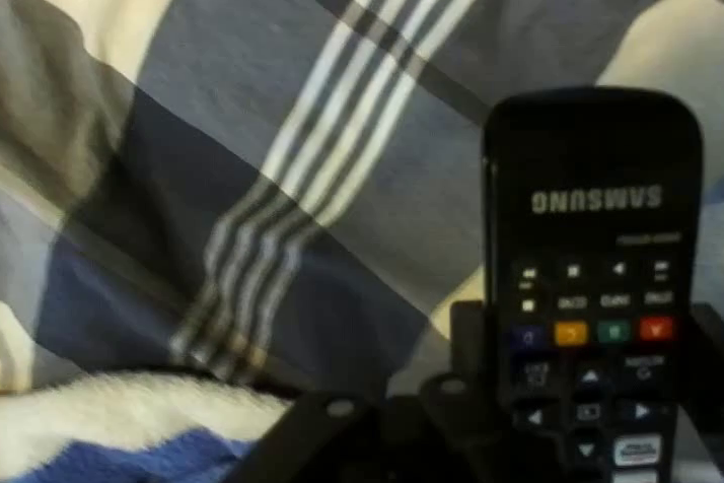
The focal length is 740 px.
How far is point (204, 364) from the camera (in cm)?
32.9
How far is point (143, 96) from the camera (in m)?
0.306
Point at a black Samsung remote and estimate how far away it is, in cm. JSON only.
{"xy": [592, 222], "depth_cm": 13.9}
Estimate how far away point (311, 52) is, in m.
0.282
